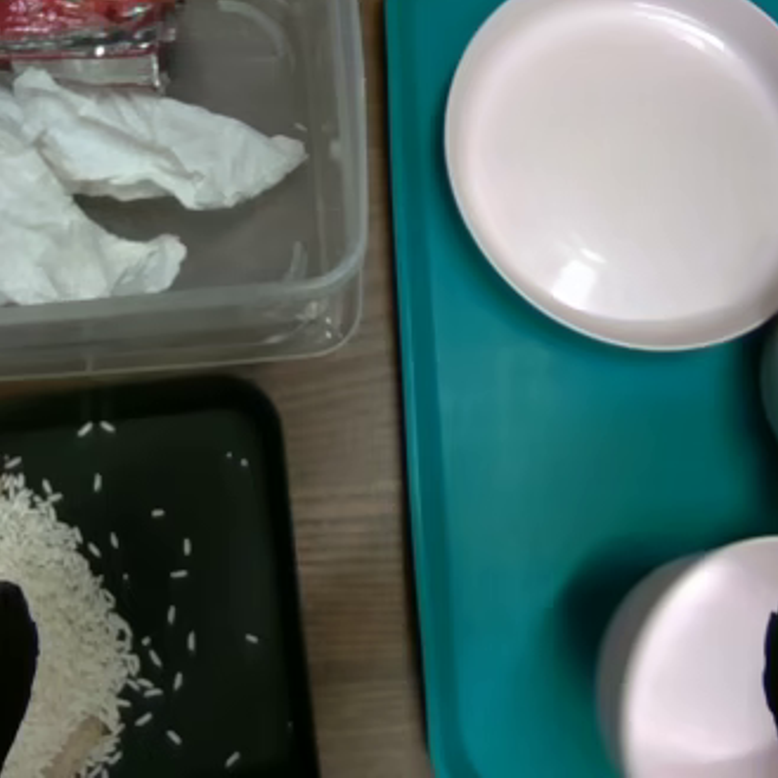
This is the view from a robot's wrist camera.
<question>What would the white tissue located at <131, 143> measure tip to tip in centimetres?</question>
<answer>about 9.9 cm</answer>
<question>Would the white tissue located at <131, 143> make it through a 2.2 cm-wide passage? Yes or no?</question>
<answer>no</answer>
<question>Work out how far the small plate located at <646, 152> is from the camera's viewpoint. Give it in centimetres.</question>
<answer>about 36.7 cm</answer>
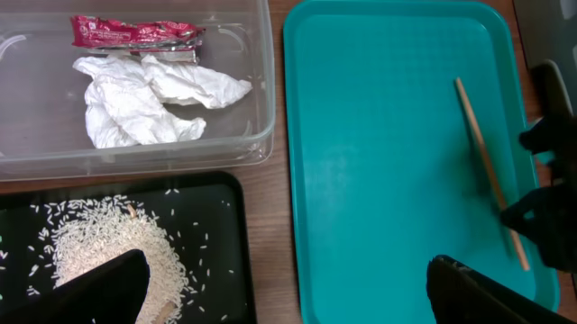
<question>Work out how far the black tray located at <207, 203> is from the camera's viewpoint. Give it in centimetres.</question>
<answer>about 32.3 cm</answer>
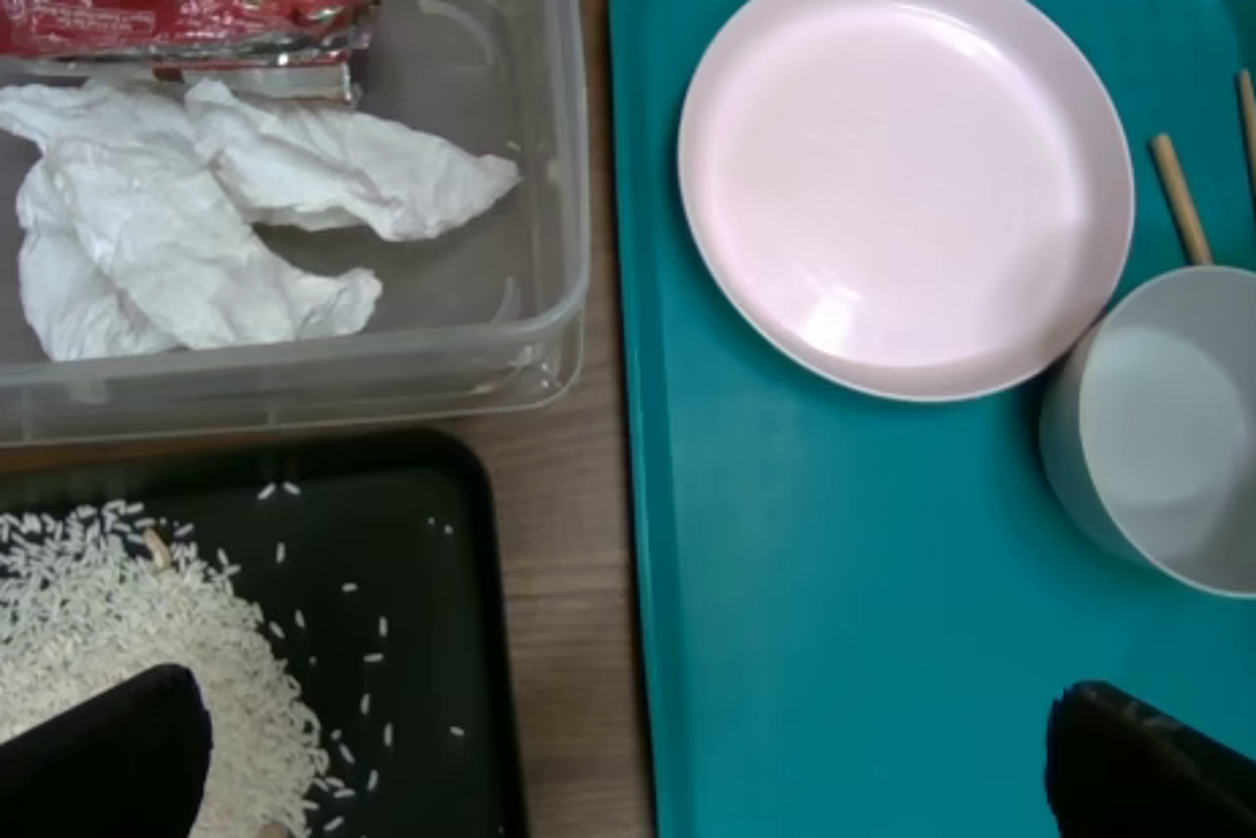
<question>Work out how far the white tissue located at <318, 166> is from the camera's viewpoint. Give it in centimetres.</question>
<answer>about 29.7 cm</answer>
